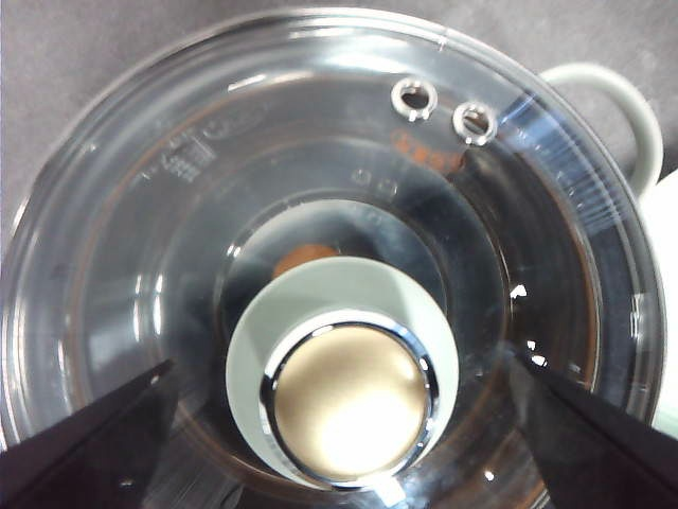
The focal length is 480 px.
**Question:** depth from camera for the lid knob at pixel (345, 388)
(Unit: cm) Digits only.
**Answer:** 12.0

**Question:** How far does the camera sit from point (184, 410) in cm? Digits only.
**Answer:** 25.3

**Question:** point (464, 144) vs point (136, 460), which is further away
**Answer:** point (464, 144)

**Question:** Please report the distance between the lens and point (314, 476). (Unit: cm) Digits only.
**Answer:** 12.1

